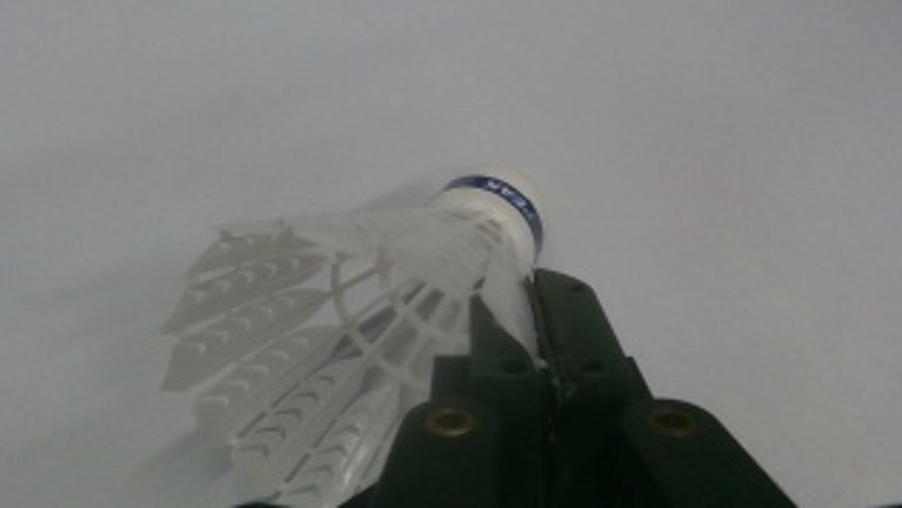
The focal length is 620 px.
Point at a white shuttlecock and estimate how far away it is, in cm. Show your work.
Position in the image: (323, 306)
Edge pixels: (205, 432), (517, 174)
Apparent span = √((517 - 205)² + (432 - 174)²) = 405 px
True span ≈ 8.0 cm
Distance from the camera = focal length · true span / apparent span = 620 · 8.0 / 405 = 12.2 cm
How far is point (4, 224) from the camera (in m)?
0.13
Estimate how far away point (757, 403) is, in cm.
15.6
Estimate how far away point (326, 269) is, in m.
0.12
